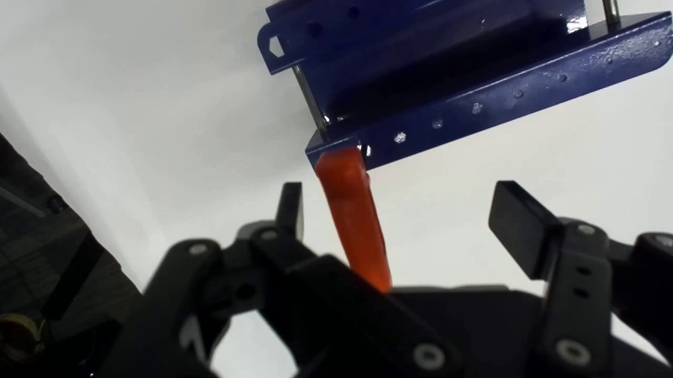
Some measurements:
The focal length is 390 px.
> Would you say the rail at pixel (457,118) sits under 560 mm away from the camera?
Yes.
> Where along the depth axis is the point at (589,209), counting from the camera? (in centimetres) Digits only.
30.5
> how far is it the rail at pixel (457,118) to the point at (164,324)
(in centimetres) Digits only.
20.4
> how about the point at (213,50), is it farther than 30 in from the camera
No.
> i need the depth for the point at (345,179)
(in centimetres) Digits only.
16.4
